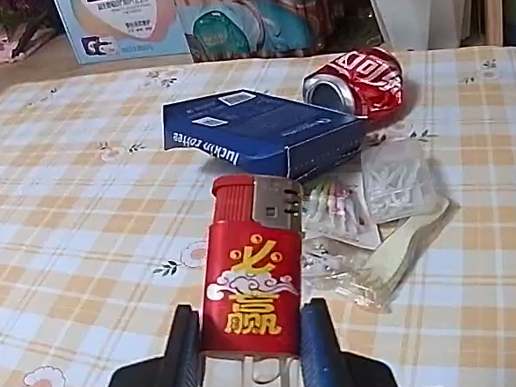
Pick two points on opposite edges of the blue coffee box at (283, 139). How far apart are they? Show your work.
Physical span ≈ 17.5 cm
Opposite edges: (162, 109), (352, 157)
Span in pixels = √((352 − 162)² + (157 − 109)²) = 196 px
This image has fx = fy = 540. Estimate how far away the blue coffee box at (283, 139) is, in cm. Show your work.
Distance = focal length × physical span / span in pixels = 540 × 17.5 / 196 = 48.2 cm
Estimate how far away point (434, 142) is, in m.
0.492
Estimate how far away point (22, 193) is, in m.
0.580
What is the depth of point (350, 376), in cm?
9.2
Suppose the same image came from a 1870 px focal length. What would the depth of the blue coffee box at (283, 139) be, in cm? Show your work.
Distance = focal length × physical span / span in pixels = 1870 × 17.5 / 196 = 167.0 cm
